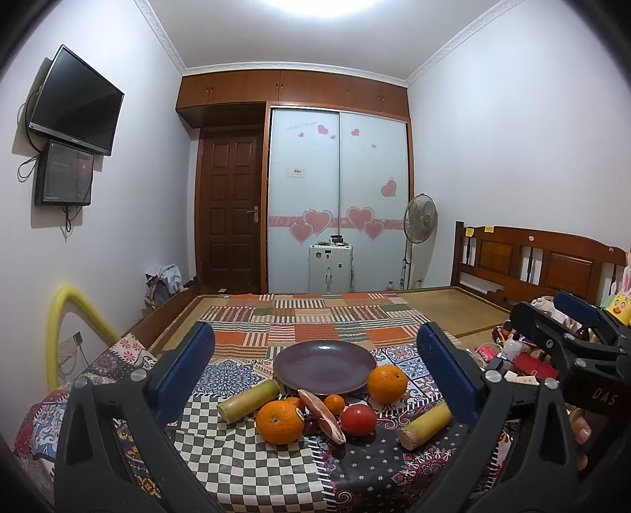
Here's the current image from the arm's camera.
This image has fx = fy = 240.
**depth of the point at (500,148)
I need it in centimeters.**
113.7 cm

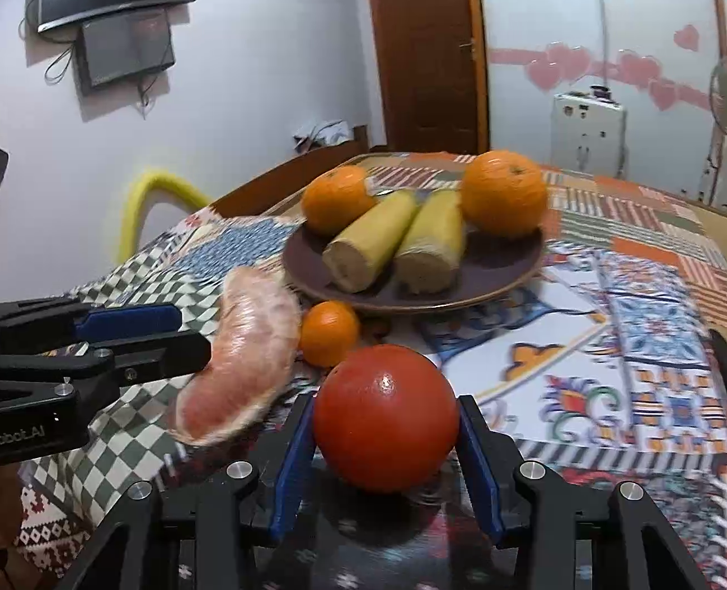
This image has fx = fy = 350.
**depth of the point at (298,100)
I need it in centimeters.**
183.8 cm

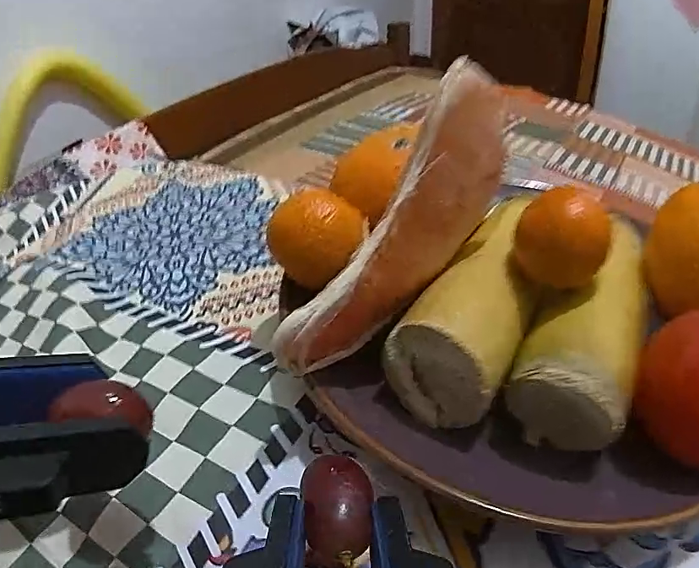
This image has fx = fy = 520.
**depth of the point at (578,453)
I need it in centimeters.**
14.2 cm

